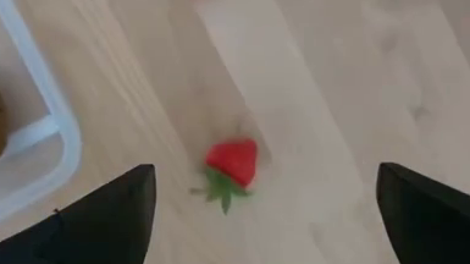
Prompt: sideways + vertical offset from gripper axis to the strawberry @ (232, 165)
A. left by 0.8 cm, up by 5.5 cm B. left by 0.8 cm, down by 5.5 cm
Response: B.

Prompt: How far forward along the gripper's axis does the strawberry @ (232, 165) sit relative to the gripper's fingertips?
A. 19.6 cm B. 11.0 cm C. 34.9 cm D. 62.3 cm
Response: B.

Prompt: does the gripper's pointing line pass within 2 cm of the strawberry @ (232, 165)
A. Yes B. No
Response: B.

